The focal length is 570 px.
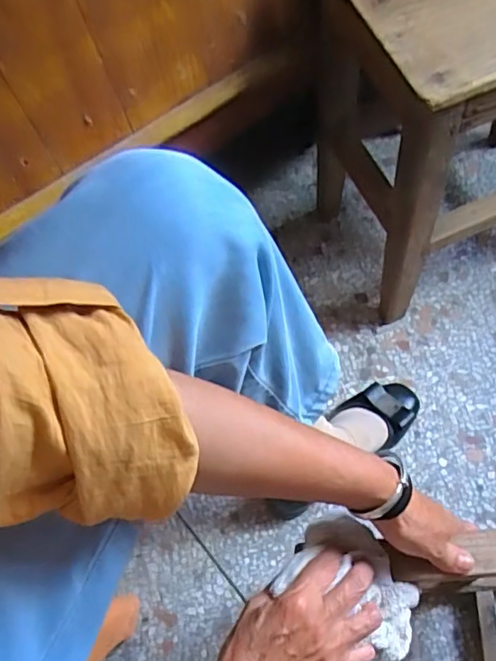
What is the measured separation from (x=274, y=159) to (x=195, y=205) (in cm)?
60.3

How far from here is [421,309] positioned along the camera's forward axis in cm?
79.3

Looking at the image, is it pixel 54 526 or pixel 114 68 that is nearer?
pixel 54 526

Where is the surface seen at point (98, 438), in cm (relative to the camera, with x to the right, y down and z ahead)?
(-6.6, 5.1, 26.8)

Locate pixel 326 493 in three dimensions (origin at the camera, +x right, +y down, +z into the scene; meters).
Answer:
(0.051, 0.108, 0.359)

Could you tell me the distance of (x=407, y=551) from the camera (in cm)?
39.2

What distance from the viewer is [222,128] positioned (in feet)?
2.31

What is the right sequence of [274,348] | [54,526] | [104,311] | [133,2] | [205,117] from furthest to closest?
[205,117]
[133,2]
[274,348]
[54,526]
[104,311]

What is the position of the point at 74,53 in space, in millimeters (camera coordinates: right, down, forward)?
(-137, -221, 580)

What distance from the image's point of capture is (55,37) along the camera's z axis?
0.57m

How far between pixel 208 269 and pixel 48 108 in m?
0.34

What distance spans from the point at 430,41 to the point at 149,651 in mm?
669

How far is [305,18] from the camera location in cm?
66.5

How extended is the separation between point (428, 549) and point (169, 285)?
0.847 feet

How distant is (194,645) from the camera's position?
2.009ft

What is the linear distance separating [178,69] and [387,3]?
207 mm

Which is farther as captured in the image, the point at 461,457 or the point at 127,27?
the point at 461,457

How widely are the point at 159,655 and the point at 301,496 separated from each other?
0.39 meters

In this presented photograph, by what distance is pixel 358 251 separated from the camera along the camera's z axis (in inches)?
33.60

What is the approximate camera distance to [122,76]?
0.62 meters

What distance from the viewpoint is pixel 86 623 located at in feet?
1.16

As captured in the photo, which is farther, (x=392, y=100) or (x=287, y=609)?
(x=392, y=100)

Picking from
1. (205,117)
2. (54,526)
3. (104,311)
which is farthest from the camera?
(205,117)
